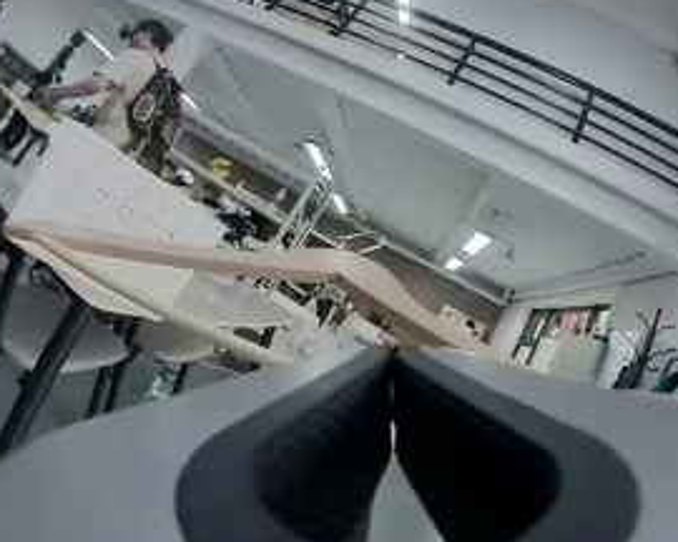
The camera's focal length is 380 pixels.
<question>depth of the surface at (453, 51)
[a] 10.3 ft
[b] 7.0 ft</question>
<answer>a</answer>
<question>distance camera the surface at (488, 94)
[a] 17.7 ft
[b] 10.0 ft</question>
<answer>b</answer>
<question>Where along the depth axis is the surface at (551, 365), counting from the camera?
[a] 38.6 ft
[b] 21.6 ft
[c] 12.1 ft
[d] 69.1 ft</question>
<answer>c</answer>
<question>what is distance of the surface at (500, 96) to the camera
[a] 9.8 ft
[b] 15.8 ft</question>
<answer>a</answer>
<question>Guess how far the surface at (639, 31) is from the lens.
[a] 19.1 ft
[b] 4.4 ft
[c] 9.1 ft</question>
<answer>c</answer>
